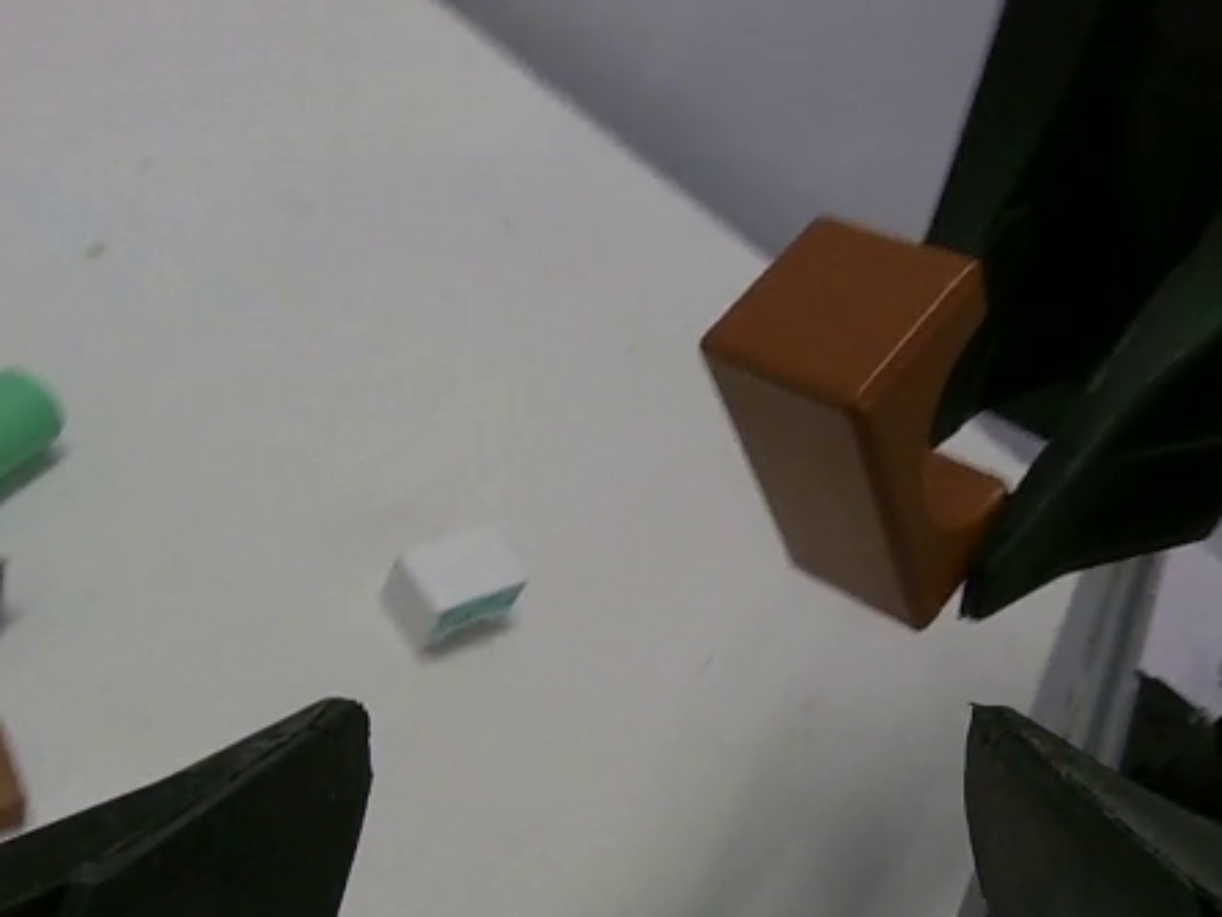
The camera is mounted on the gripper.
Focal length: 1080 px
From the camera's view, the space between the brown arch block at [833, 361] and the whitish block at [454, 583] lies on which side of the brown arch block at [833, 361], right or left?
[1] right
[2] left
[2]
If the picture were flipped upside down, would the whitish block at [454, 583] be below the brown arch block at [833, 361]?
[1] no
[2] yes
[1]
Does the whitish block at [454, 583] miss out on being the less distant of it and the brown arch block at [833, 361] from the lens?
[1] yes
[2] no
[1]
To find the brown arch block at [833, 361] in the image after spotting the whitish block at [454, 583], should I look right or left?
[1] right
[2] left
[1]
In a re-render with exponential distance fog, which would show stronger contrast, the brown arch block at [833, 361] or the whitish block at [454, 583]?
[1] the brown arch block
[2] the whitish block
[1]
